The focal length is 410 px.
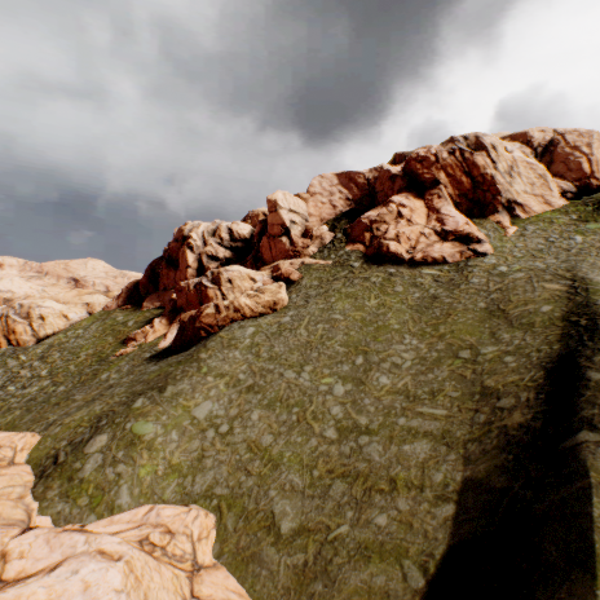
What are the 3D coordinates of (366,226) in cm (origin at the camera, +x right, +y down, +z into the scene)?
(763, -836, 4646)

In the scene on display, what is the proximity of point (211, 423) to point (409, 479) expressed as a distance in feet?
41.7

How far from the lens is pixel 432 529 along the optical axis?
16.4 metres

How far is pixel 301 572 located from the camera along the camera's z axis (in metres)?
16.8

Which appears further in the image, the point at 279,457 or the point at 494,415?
the point at 279,457

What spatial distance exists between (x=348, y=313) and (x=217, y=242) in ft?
99.7

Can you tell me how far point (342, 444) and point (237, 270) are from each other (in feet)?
92.1

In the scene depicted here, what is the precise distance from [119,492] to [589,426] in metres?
22.1

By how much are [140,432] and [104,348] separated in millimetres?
26184

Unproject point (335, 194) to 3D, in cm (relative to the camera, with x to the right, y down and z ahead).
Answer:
(496, -1455, 5615)

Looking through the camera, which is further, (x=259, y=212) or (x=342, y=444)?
(x=259, y=212)

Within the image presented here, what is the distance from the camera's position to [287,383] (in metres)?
28.6

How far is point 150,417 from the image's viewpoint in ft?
88.6

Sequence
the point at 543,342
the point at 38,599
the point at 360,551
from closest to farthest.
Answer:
the point at 38,599 → the point at 360,551 → the point at 543,342

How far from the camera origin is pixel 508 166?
159 feet

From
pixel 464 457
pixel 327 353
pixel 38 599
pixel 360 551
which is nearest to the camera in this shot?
pixel 38 599

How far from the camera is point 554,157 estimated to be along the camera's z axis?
5058 centimetres

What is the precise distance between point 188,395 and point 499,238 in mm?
34481

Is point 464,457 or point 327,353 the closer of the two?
point 464,457

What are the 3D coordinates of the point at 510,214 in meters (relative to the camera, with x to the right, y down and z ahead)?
(24.46, -10.04, 46.86)

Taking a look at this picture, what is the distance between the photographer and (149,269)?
6110 centimetres

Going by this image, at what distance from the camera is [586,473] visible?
12.3 metres

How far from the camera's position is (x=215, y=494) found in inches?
864
